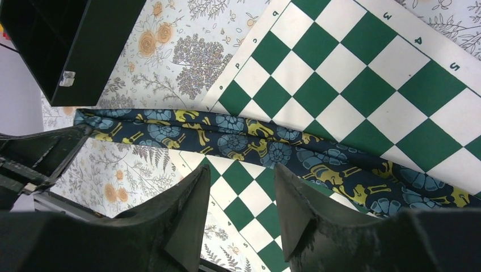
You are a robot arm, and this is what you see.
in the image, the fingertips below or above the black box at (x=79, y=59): below
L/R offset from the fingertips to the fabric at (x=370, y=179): right 126 mm
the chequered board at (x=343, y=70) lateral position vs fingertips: right 106 mm
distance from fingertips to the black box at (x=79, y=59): 371 mm
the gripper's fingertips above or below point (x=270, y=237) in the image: above
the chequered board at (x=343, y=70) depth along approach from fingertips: 137 mm
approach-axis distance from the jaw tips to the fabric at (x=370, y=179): 41 mm
